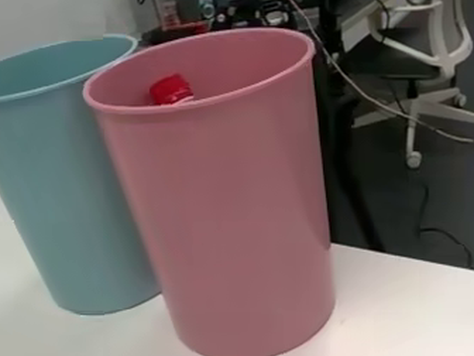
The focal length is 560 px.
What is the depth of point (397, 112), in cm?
256.3
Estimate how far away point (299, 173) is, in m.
0.376
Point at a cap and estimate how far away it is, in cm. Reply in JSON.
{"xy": [172, 88], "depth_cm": 44.1}
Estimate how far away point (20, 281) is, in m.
0.596
